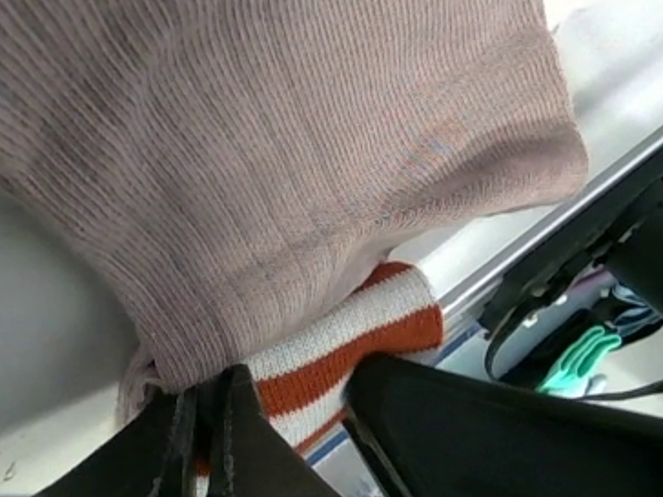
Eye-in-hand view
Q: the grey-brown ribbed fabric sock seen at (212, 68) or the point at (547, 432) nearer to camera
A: The grey-brown ribbed fabric sock seen at (212, 68), I think.
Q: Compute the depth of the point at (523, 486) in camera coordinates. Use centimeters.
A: The camera is 15.5 cm from the point at (523, 486).
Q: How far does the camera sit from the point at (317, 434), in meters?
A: The depth is 0.163 m.
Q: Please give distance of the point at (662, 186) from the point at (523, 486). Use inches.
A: About 10.0 in, straight-line.
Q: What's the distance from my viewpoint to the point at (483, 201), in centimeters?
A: 15.6 cm or so.
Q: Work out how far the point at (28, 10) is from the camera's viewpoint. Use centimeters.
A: Its depth is about 6.3 cm.
